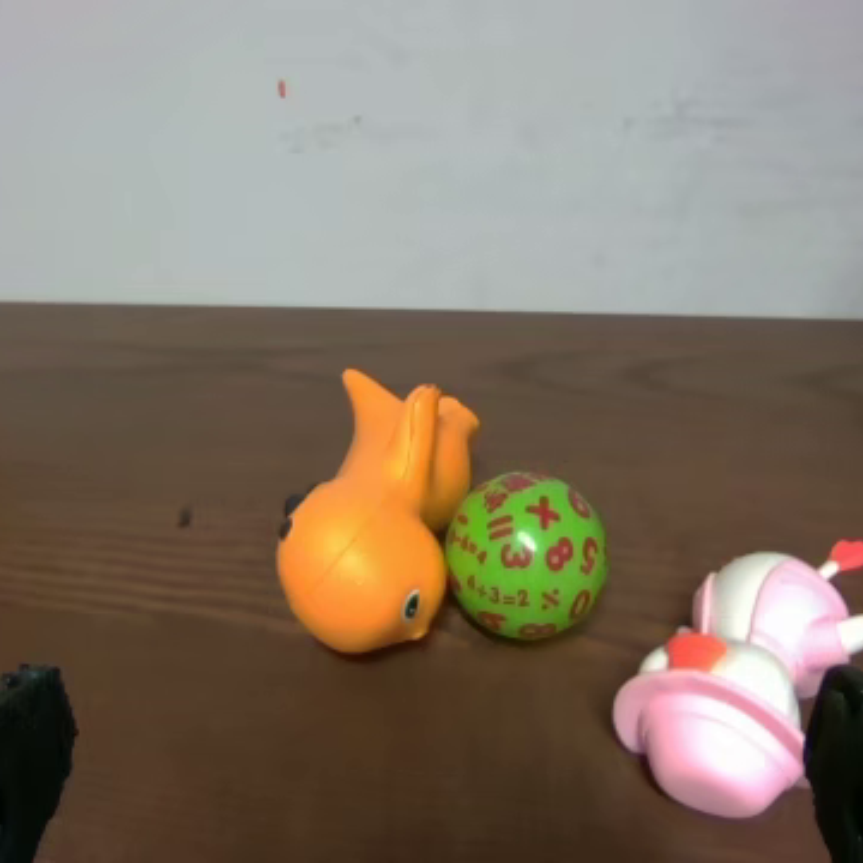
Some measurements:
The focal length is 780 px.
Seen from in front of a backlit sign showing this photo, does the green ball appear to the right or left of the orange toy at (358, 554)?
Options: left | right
right
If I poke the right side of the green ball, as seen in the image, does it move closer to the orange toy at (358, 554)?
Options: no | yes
yes
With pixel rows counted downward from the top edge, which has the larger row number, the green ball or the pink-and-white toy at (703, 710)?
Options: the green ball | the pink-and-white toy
the pink-and-white toy
